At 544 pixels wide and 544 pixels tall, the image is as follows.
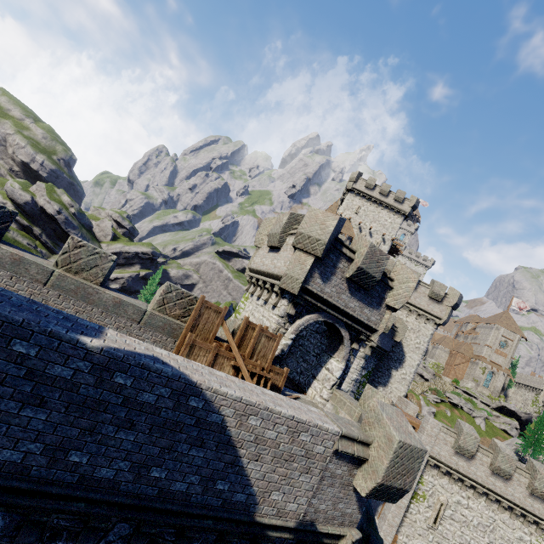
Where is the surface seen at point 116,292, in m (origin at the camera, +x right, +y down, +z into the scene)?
(-5.02, 0.67, 8.75)

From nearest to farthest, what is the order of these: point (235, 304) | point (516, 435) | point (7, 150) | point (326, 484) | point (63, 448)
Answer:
1. point (63, 448)
2. point (326, 484)
3. point (235, 304)
4. point (516, 435)
5. point (7, 150)

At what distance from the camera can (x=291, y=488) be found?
6688 mm

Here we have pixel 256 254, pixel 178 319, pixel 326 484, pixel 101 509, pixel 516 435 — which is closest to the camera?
pixel 101 509

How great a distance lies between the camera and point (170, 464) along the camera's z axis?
5477mm

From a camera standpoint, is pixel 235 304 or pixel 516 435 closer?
pixel 235 304

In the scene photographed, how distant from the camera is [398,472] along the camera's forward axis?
23.7ft

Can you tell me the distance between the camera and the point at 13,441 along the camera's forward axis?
4.44m

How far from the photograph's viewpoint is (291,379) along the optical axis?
14.6 m

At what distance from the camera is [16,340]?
4.33 metres

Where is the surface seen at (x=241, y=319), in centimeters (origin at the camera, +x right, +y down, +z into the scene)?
(-115, 179, 1033)

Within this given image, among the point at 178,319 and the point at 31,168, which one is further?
the point at 31,168

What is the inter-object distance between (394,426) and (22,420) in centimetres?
836

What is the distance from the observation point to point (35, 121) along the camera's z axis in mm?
69500

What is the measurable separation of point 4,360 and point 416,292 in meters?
32.6

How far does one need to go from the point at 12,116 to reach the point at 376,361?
94804 millimetres

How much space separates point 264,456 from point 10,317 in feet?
18.6

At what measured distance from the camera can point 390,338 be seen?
27.1 meters

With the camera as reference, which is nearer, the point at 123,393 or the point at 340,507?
the point at 123,393

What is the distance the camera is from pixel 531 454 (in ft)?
134

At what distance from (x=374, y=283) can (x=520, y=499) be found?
80.1 feet

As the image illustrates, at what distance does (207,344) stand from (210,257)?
68729mm

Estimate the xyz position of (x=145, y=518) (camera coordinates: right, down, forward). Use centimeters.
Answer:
(-253, 495, 546)
